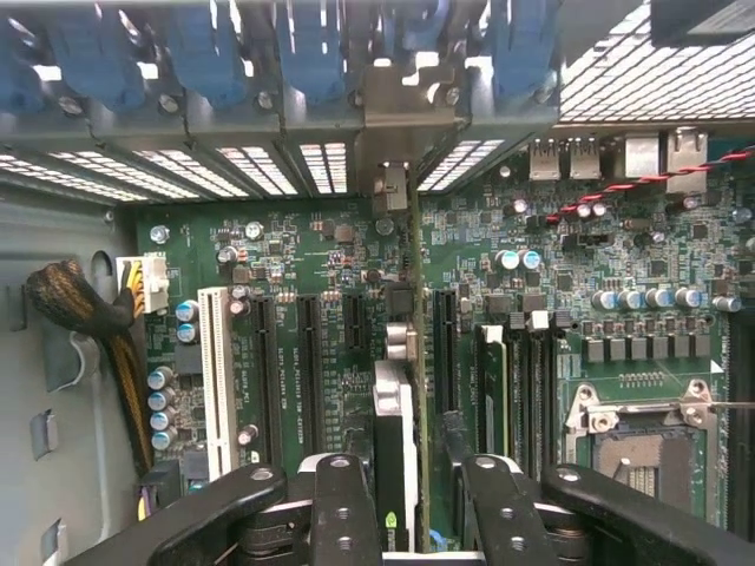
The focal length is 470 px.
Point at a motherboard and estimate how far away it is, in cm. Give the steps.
Location: (575, 330)
Endpoints: (150, 380), (726, 331)
Apparent size = √((726 − 150)² + (380 − 331)²) = 578 px
Actual size ≈ 27.0 cm
Distance from the camera = focal length × actual size / apparent size = 470 × 27.0 / 578 = 22.0 cm
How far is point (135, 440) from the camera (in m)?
0.204
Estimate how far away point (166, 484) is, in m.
0.198
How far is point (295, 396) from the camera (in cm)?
21.3
